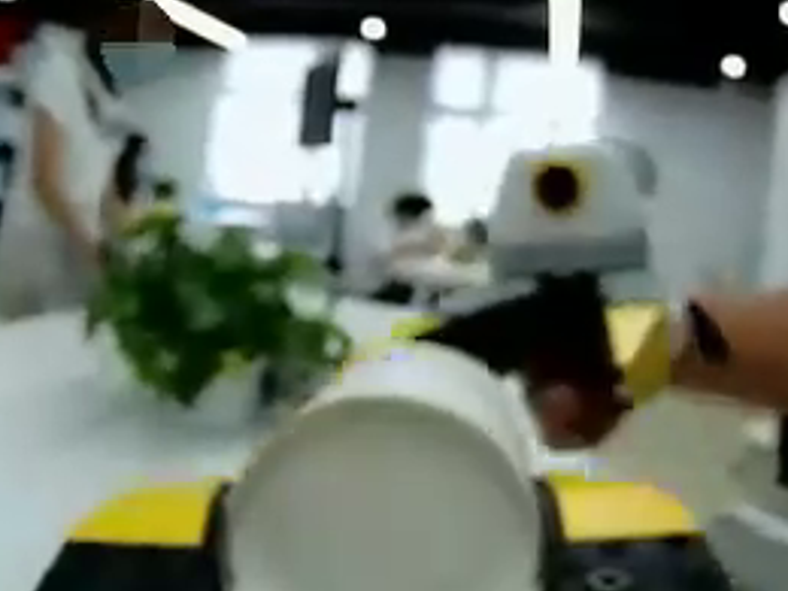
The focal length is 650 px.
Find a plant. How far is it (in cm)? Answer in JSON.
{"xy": [195, 304], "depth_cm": 78.7}
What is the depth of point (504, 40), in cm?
582.6
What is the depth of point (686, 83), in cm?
532.5
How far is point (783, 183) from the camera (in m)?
4.542
